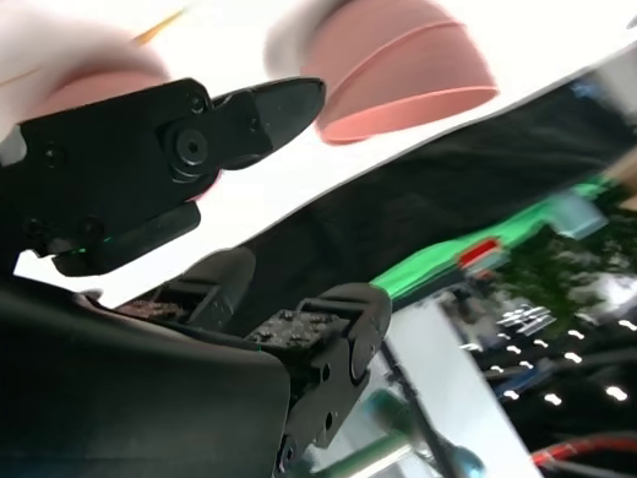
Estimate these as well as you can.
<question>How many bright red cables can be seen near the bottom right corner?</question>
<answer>There is one bright red cable there.</answer>
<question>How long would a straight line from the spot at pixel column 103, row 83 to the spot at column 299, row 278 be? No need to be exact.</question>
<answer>approximately 70 cm</answer>
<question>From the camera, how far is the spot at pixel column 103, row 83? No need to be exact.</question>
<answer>approximately 27 cm</answer>
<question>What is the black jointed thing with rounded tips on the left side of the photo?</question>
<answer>It is a robot gripper.</answer>
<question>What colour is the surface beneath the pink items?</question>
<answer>White.</answer>
